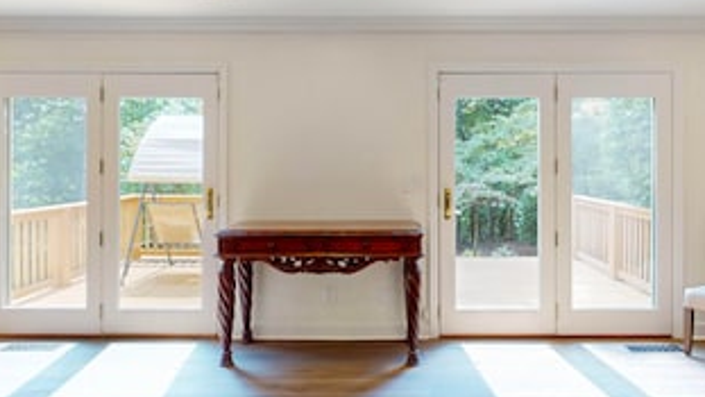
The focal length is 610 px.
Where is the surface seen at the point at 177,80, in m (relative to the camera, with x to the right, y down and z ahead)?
(-1.21, -0.84, 4.32)

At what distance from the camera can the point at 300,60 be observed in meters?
4.25

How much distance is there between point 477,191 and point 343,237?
1.12 m

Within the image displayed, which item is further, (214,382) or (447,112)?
(447,112)

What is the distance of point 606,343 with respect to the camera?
412cm

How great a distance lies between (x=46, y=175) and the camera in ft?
14.6

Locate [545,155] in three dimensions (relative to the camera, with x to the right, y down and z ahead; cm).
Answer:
(137, -31, 419)

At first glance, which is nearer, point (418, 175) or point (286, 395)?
point (286, 395)

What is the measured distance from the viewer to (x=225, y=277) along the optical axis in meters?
3.89

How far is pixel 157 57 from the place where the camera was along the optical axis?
14.2 ft

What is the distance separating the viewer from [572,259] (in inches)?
167

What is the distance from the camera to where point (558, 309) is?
426cm

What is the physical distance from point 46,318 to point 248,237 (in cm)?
180

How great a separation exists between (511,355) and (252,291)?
180cm

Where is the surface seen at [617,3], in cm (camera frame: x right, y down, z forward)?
(166, -122, 363)

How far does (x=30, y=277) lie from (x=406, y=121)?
2895 millimetres

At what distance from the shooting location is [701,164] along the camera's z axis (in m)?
4.10

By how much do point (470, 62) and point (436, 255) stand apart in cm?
137

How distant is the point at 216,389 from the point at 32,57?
2662mm

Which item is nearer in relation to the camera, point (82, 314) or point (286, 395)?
point (286, 395)

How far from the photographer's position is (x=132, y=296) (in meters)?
4.49
